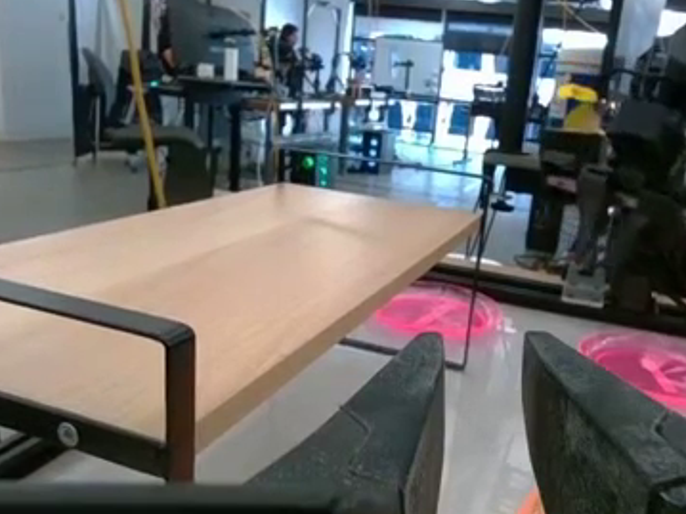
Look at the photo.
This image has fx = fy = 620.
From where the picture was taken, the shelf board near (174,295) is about 28.6 centimeters away.
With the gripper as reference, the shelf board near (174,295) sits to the left.
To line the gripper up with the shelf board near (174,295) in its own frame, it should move 12.8 centimeters to the left and 5.7 centimeters down.
